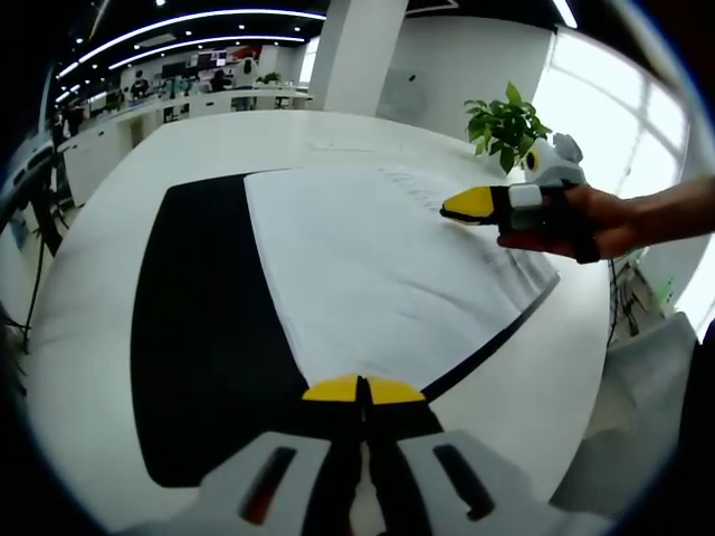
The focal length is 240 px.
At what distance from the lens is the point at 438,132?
249.6 centimetres

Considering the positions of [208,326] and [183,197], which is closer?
[208,326]

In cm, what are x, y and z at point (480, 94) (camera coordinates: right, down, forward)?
(136.0, -196.2, 185.2)

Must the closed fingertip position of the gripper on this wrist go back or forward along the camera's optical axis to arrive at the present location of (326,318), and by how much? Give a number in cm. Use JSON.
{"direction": "forward", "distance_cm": 3.0}

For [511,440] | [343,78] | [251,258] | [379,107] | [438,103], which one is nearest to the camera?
[511,440]

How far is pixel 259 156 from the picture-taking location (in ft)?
1.082

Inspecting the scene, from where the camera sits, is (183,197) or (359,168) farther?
(359,168)

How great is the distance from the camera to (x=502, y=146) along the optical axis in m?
0.647

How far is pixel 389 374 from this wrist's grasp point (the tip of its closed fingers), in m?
0.017

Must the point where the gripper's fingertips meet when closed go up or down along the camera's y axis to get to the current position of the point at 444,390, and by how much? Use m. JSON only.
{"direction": "down", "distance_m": 0.019}

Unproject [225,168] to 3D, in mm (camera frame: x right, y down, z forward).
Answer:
(-199, -147, 283)

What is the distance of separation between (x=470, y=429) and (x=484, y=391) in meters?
0.031

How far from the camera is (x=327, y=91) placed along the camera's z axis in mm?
2102

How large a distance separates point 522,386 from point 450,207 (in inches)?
7.02

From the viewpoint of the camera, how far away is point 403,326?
0.499 feet

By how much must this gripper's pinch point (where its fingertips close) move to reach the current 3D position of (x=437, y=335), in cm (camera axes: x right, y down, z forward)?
(5.0, -1.2, 3.6)

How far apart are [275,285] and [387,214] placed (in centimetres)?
14.7

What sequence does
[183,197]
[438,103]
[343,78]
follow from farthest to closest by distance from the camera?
[438,103], [343,78], [183,197]

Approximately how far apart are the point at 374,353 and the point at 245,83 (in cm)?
462.9

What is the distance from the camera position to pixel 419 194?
12.20 inches

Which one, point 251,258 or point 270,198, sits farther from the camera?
point 270,198

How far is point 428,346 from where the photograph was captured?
144 millimetres

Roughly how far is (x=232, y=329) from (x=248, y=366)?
27 millimetres

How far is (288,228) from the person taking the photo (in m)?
0.205

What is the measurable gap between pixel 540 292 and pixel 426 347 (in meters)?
0.177

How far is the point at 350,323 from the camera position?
147mm

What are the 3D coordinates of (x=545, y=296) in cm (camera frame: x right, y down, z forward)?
(23.6, 3.6, 23.0)
